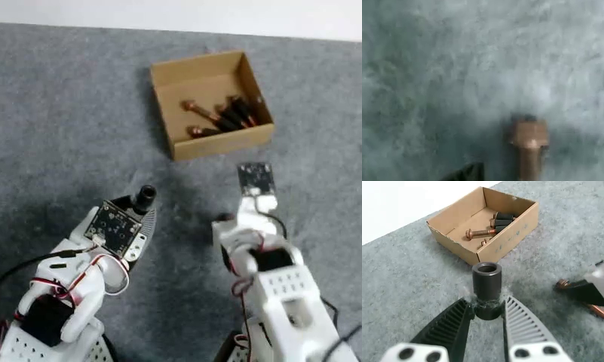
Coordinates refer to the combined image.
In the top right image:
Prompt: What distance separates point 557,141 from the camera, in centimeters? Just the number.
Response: 14.4

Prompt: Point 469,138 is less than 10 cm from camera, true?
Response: no

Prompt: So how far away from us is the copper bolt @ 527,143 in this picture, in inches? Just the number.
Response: 5.3

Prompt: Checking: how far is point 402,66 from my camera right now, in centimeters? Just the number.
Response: 16.4

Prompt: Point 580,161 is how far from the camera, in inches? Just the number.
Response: 5.5

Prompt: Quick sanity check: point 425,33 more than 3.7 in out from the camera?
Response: yes

